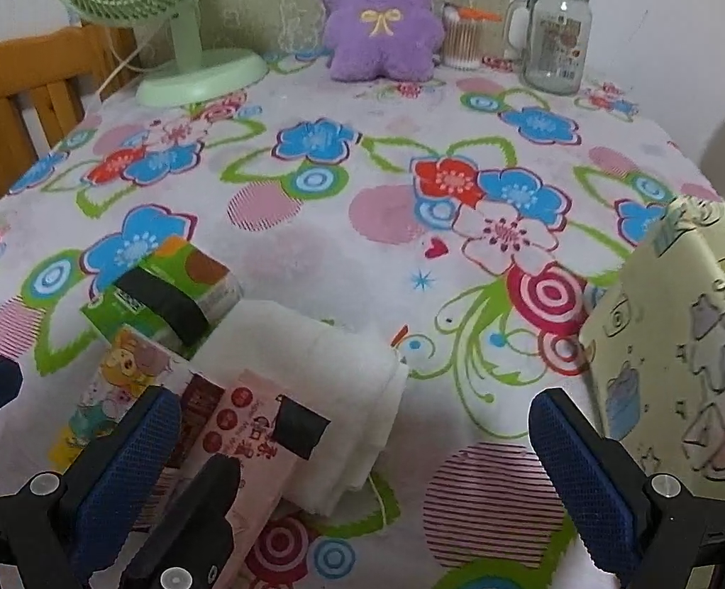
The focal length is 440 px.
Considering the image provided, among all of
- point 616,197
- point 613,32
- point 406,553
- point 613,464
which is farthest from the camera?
point 613,32

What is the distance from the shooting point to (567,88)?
1.415 ft

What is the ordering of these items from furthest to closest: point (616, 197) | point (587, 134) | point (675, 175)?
point (587, 134)
point (675, 175)
point (616, 197)

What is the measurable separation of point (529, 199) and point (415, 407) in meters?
0.185

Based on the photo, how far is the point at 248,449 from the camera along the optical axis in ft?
0.494

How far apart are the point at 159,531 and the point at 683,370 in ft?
0.495

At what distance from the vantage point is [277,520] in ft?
0.497

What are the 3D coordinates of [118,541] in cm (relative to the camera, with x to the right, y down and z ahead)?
(-5.2, 5.4, 7.3)

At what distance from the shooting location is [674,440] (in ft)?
0.361

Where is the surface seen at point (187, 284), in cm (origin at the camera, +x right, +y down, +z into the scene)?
(-8.8, -0.4, 20.8)

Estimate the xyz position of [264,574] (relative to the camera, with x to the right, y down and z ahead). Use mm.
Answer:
(-36, 106, 137)

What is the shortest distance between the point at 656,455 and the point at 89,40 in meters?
0.765

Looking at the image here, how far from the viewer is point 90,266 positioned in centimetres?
25.1

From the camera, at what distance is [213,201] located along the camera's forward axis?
29.4cm

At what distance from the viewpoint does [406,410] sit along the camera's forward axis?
0.187 meters

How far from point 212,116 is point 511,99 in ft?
1.050

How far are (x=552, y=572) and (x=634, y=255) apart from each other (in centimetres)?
12.7

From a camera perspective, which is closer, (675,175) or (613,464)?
(613,464)

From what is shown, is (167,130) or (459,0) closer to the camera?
(167,130)

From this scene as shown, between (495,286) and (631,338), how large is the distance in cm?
9.6

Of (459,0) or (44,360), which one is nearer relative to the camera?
(44,360)

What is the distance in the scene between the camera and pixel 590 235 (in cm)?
26.5

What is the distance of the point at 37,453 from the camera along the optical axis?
6.40 inches
